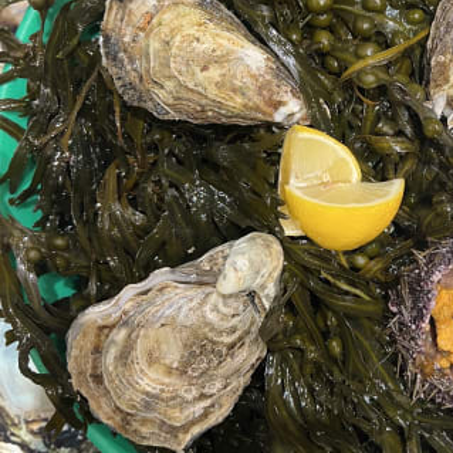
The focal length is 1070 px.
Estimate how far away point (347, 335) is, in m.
0.496
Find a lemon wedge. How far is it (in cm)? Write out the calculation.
Position in the image: (344, 210)
Edges: (290, 215), (401, 203)
Size in the image = sqrt((401 - 290)**2 + (215 - 203)**2) = 112 px
Physical size ~ 4.9 cm
Depth = focal length * physical size / size in the image = 1070 * 4.9 / 112 = 46.8 cm
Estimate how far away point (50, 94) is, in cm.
48.7
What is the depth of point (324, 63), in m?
0.500
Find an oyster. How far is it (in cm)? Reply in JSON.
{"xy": [190, 54], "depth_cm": 46.0}
